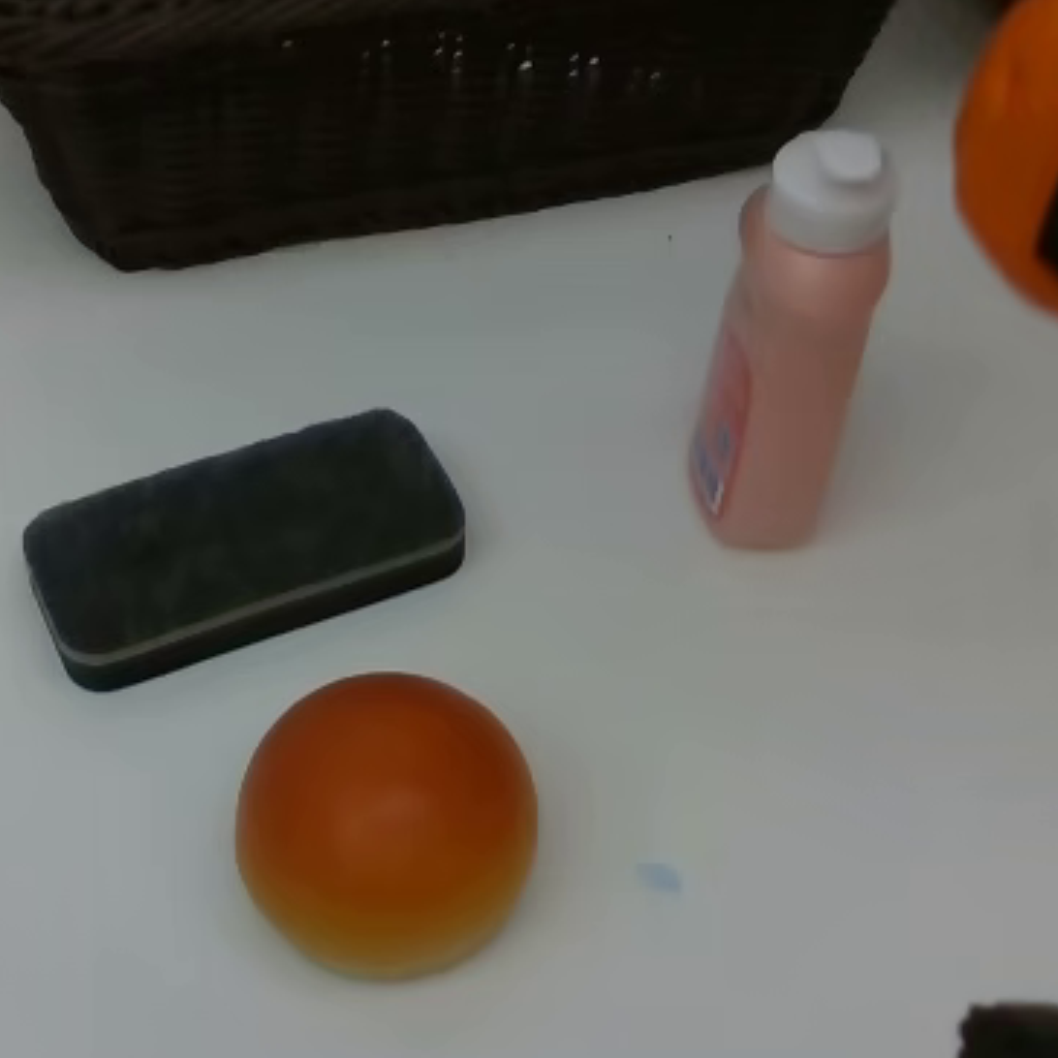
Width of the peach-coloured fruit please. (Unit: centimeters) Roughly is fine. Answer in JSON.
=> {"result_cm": 7}
